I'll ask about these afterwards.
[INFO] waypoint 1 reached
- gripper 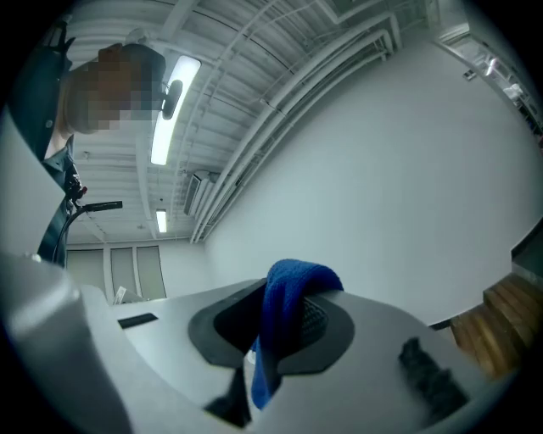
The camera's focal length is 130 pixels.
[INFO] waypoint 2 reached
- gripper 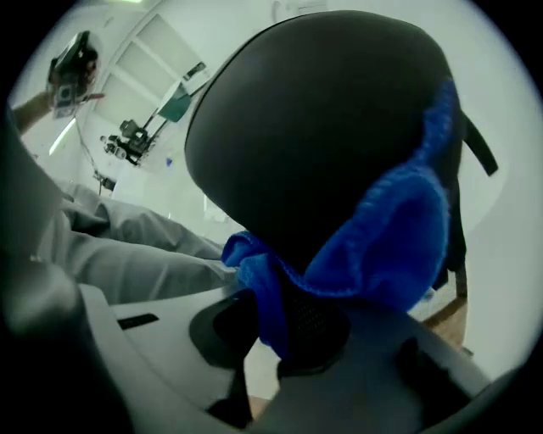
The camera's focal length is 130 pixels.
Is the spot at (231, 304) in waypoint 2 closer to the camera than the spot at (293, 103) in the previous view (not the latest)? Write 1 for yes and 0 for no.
1
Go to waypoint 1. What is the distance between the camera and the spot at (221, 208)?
2.64m
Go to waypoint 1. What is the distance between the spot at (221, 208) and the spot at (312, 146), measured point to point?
2.16m
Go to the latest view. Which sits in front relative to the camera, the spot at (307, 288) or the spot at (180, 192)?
The spot at (307, 288)
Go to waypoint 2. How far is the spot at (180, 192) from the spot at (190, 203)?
0.30m
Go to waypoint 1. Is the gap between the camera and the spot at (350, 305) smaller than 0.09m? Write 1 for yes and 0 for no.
1
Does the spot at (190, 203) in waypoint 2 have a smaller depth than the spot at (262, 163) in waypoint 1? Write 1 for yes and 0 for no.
1
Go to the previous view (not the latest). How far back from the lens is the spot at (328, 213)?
1.17m
